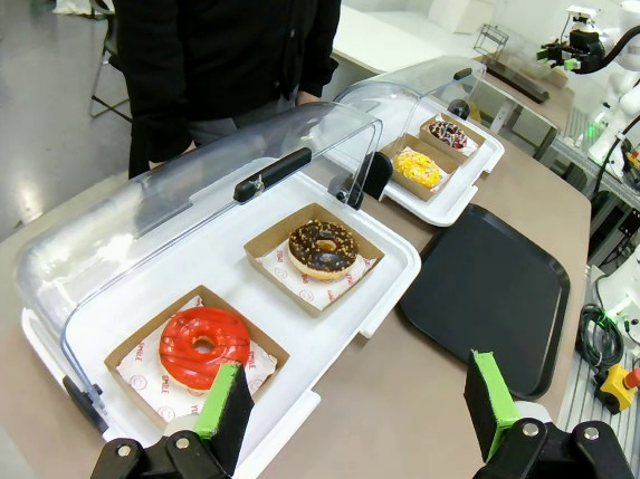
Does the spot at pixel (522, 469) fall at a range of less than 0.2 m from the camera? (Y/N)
Y
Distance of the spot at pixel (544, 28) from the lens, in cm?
200 cm
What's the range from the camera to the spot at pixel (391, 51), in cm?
135 cm
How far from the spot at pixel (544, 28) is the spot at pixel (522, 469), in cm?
272 cm
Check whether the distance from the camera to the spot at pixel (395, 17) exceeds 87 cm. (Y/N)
Y
